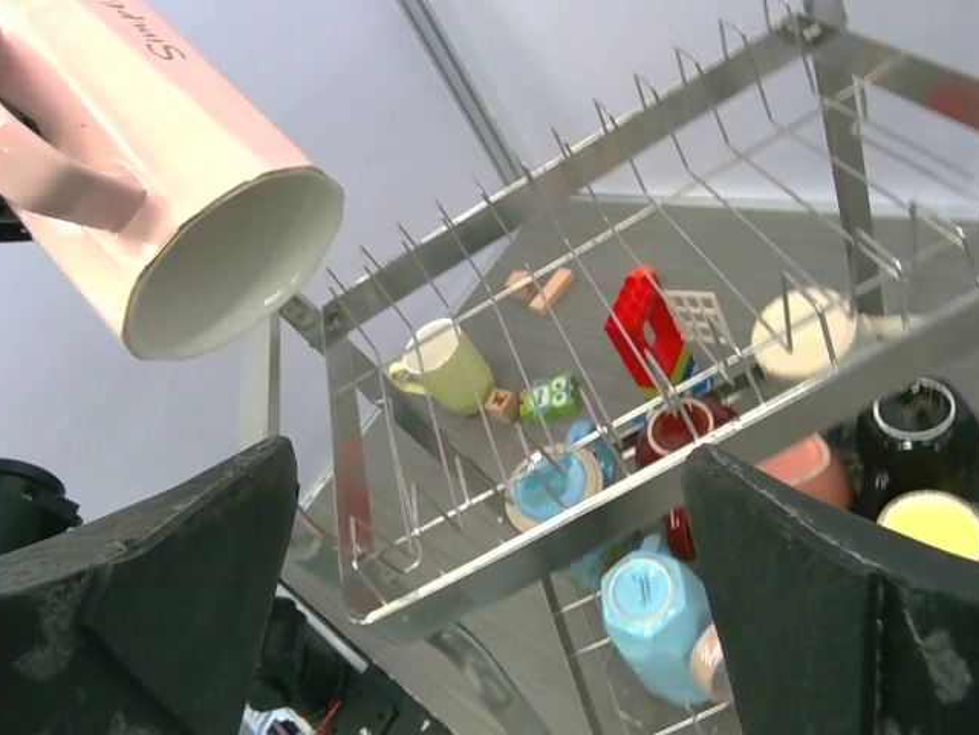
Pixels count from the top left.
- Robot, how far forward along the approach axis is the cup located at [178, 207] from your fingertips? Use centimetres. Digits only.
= 5.7
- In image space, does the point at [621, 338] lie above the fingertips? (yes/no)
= yes
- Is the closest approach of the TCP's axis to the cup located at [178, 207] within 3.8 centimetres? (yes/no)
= no
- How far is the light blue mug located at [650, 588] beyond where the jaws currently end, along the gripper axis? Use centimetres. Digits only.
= 9.3
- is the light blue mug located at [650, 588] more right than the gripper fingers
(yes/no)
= yes
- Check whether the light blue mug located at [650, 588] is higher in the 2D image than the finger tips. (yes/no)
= no
